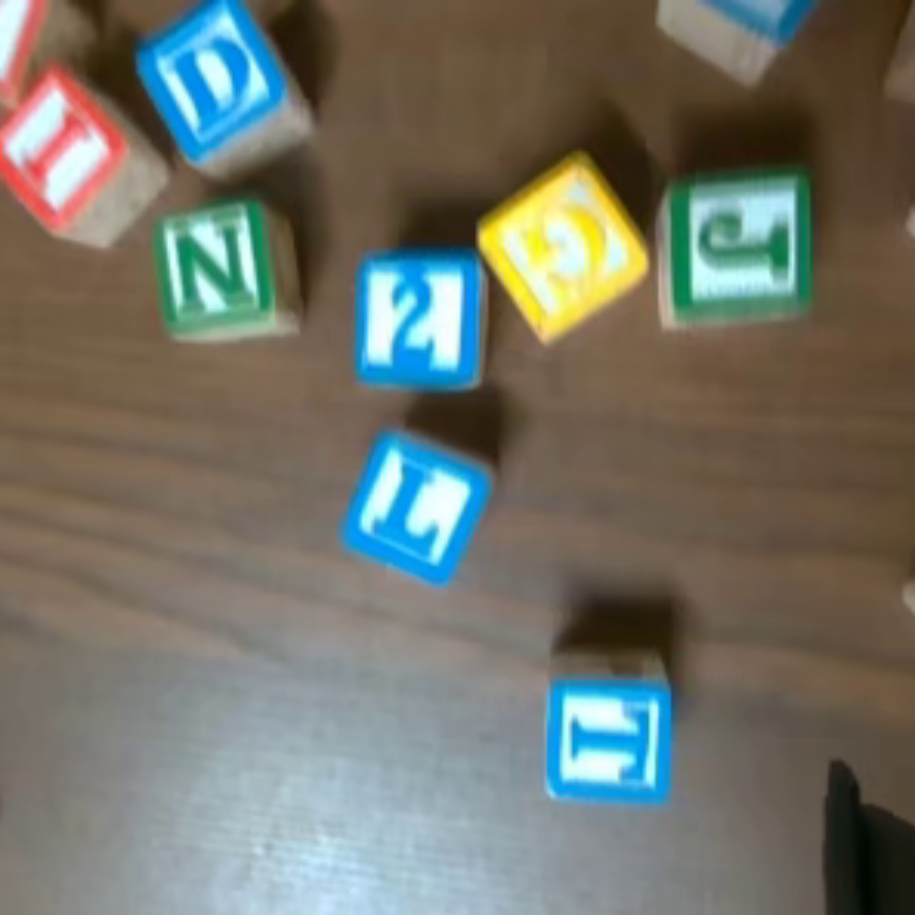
The width of the cube at x=557, y=236 is 3.0 centimeters.
A straight line from the cube at x=557, y=236 to the blue block at x=428, y=489 would be 6.7 centimeters long.
Along the camera's viewing axis, the blue block at x=428, y=489 is 24.9 centimeters out.
The true width of the blue block at x=428, y=489 is 3.1 centimeters.
The camera's distance to the cube at x=557, y=236 comes out to 23.4 centimeters.
